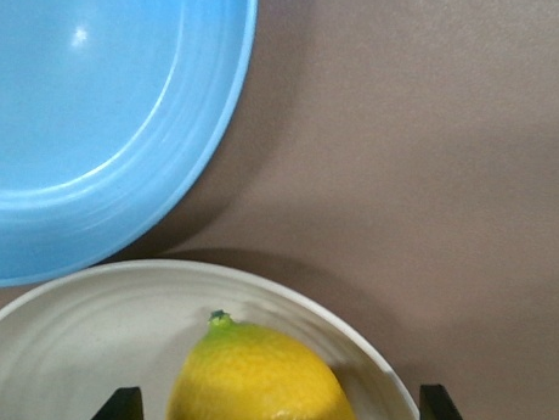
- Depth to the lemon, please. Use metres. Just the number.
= 0.141
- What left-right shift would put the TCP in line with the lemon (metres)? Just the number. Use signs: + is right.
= -0.005
